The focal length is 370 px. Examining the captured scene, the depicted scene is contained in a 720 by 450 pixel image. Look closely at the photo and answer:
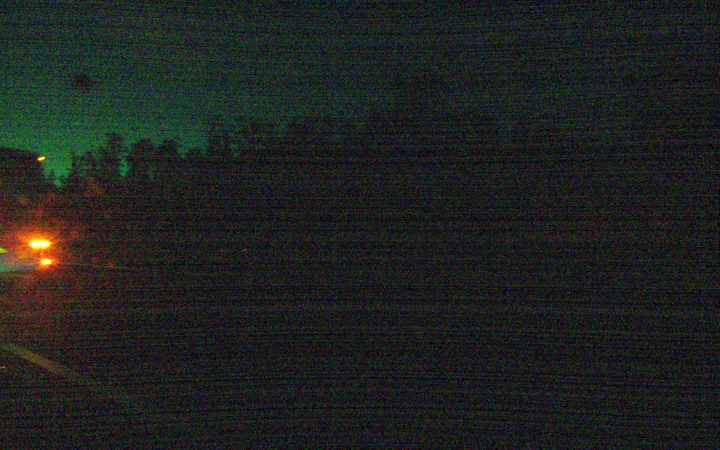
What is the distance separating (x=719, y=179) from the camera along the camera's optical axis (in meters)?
50.9

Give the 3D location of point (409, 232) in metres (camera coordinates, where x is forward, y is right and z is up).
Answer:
(23.00, 3.05, -0.02)

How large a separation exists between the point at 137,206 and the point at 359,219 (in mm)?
49575

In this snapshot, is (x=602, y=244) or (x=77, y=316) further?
(x=602, y=244)

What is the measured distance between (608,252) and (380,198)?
130 ft

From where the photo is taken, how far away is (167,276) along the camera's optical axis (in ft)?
44.0

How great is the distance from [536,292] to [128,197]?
82980 millimetres

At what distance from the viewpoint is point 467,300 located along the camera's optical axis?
28.4 ft

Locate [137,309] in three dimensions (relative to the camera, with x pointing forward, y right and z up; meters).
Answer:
(7.49, -4.54, -1.52)

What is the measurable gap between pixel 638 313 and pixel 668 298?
2848 millimetres

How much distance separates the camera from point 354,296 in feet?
30.1

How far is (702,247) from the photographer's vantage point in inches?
738

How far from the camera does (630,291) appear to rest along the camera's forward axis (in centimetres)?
1031

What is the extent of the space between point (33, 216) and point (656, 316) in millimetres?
15276

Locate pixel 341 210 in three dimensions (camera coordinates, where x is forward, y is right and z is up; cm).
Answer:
(5456, -283, 300)

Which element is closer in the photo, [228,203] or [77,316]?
[77,316]

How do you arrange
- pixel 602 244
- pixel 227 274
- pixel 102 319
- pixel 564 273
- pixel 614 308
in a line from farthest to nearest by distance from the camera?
pixel 602 244, pixel 227 274, pixel 564 273, pixel 614 308, pixel 102 319

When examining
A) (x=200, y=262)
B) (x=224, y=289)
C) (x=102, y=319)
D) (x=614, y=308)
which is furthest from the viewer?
(x=200, y=262)

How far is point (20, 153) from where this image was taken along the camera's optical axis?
10.5 m

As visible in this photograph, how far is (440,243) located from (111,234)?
60.3 meters

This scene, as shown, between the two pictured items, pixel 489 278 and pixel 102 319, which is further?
pixel 489 278

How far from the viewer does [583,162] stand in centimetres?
6802

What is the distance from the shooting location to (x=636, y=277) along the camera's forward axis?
10.7 m
